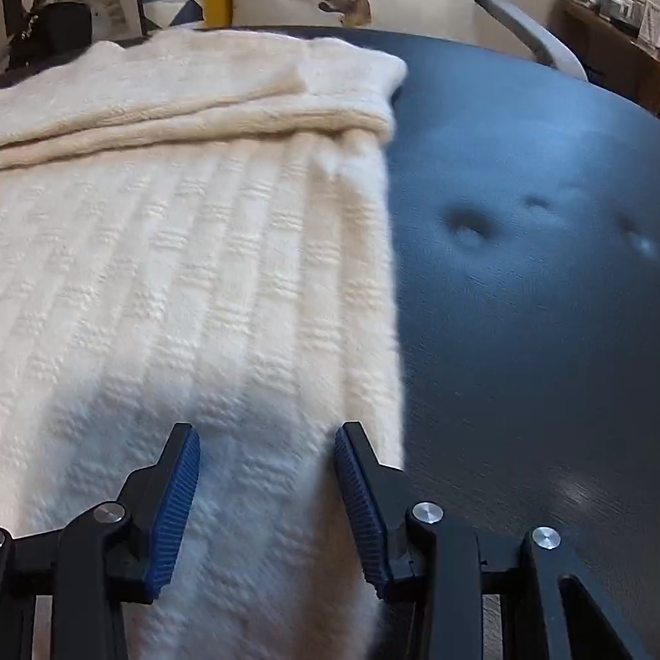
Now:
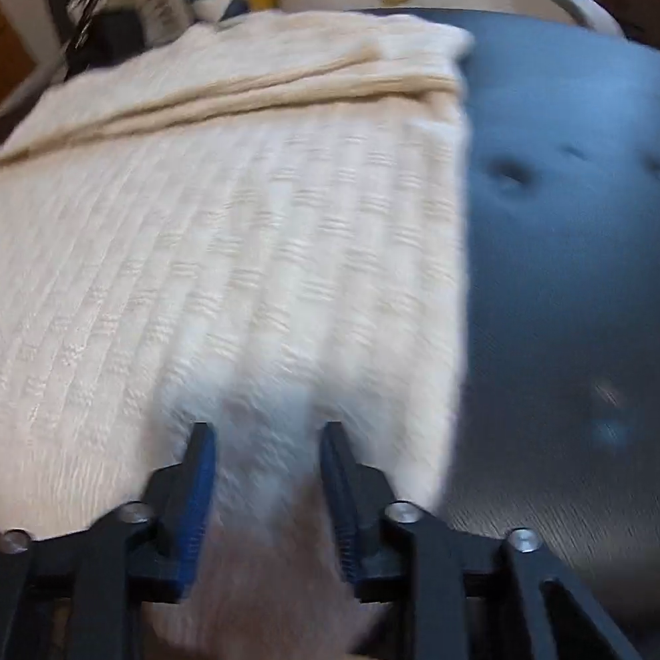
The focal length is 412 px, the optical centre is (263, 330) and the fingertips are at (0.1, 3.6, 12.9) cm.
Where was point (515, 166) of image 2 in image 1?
[474, 216]
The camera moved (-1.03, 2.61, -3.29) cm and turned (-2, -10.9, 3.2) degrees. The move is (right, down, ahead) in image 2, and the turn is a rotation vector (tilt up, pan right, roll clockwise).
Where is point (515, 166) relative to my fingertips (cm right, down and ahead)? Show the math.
In image 1: (474, 216)
Lens distortion: too large to triangulate
Depth by eye ≈ 19.5 cm
Right of the camera ≈ 14.8 cm
Down from the camera ≈ -9.7 cm
From the fingertips = (right, down, depth) − fingertips = (14.8, -9.7, 19.5) − (0.1, 3.6, 12.9) = (14.7, -13.3, 6.6) cm
Between the fingers? no
